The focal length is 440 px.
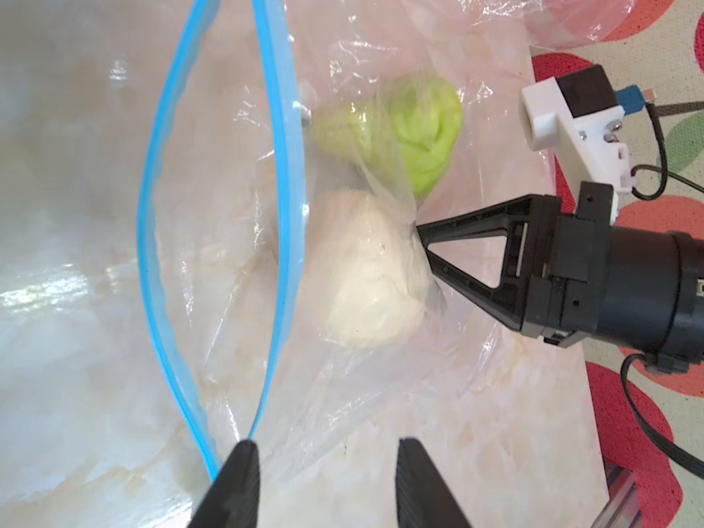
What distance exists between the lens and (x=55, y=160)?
17.8 cm

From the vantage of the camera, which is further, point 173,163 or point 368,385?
point 368,385

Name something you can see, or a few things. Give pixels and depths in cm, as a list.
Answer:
- green pear [397,137]: 23.1 cm
- pale fruit [363,273]: 20.1 cm

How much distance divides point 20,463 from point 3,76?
0.14 meters

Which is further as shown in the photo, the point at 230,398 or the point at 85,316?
the point at 230,398

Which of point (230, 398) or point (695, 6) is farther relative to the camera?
point (695, 6)

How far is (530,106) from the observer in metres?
0.24

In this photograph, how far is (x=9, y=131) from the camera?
0.17m

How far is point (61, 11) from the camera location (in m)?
0.18

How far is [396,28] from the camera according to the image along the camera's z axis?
315mm

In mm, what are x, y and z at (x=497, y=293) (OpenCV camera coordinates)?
(69, 12, 222)

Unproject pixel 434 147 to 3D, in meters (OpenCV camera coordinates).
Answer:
(0.043, -0.059, 0.234)

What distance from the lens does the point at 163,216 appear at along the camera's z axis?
208mm

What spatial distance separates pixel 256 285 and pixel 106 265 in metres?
0.07

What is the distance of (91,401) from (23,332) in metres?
0.04

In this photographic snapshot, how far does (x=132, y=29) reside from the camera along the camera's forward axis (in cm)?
19.7

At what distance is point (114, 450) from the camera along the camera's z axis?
196 mm

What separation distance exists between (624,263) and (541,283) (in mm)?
35
